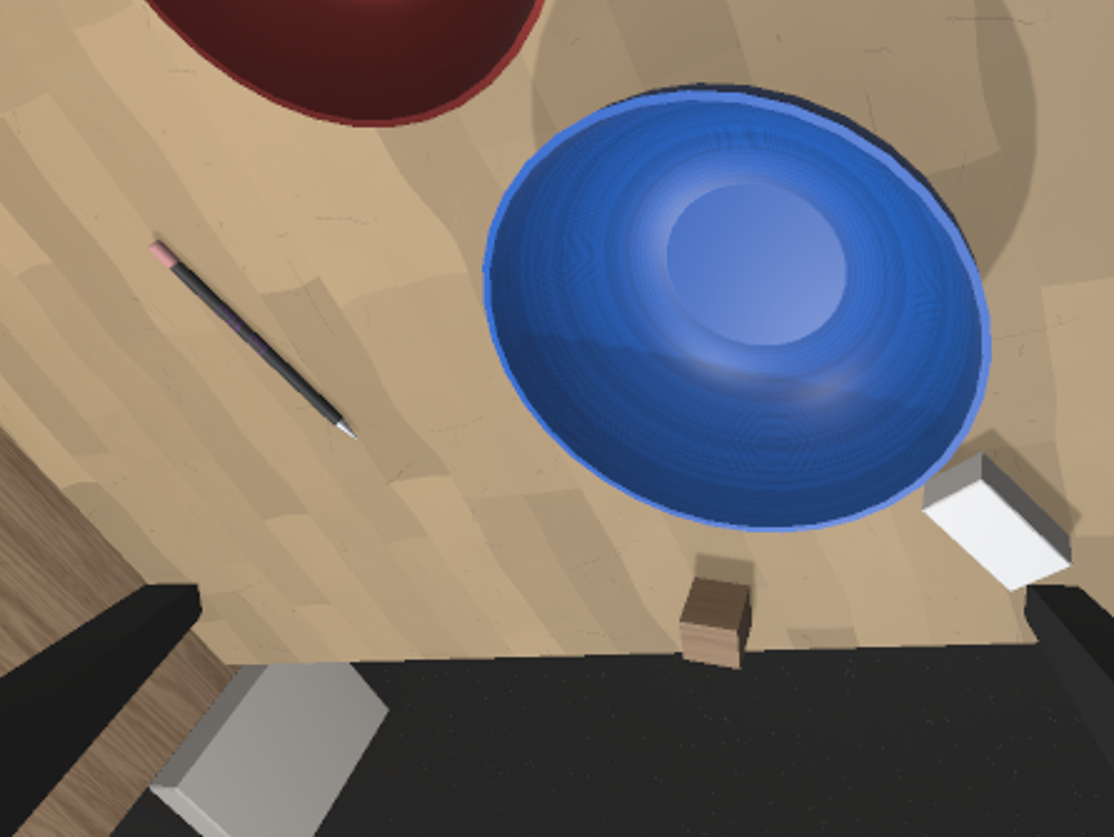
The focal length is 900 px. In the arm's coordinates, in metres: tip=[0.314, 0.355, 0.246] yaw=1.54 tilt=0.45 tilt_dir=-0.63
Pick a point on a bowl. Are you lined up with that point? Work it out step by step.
Bowl: pixel (738, 308)
Where the gripper would land: (859, 22)
Error right in the picture: about -0.037 m
Error up in the picture: about -0.120 m
Picture right, in the arm's axes = (cos(yaw), sin(yaw)) = (cos(1.54), sin(1.54)) = (0.031, 1.000)
Picture up, in the arm's axes = (-sin(yaw), cos(yaw)) = (-1.000, 0.031)
Move = error right * picture right + error up * picture up = -0.037 * (0.031, 1.000) + (-0.120) * (-1.000, 0.031) = (0.119, -0.041) m
New position = tip + move = (0.314, 0.355) + (0.119, -0.041) = (0.433, 0.314) m
Length of the move = sqrt(0.119^2 + (-0.041)^2) = 0.126 m
Lined up (within 0.02 m)? 0.126 >= 0.02, so no
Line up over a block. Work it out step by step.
Block: pixel (997, 523)
Where the gripper would land: (859, 22)
Error right in the picture: about 0.086 m
Error up in the picture: about -0.202 m
Picture right, in the arm's axes = (cos(yaw), sin(yaw)) = (cos(1.54), sin(1.54)) = (0.031, 1.000)
Picture up, in the arm's axes = (-sin(yaw), cos(yaw)) = (-1.000, 0.031)
Move = error right * picture right + error up * picture up = 0.086 * (0.031, 1.000) + (-0.202) * (-1.000, 0.031) = (0.205, 0.080) m
New position = tip + move = (0.314, 0.355) + (0.205, 0.080) = (0.519, 0.435) m
Length of the move = sqrt(0.205^2 + 0.080^2) = 0.220 m
Lined up before the move (within 0.02 m)? 0.220 >= 0.02, so no
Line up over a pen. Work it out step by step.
Pen: pixel (248, 336)
Where the gripper would land: (859, 22)
Error right in the picture: about -0.302 m
Error up in the picture: about -0.180 m
Picture right, in the arm's axes = (cos(yaw), sin(yaw)) = (cos(1.54), sin(1.54)) = (0.031, 1.000)
Picture up, in the arm's axes = (-sin(yaw), cos(yaw)) = (-1.000, 0.031)
Move = error right * picture right + error up * picture up = -0.302 * (0.031, 1.000) + (-0.180) * (-1.000, 0.031) = (0.171, -0.308) m
New position = tip + move = (0.314, 0.355) + (0.171, -0.308) = (0.485, 0.047) m
Length of the move = sqrt(0.171^2 + (-0.308)^2) = 0.352 m
Lined up before the move (within 0.02 m)? 0.352 >= 0.02, so no
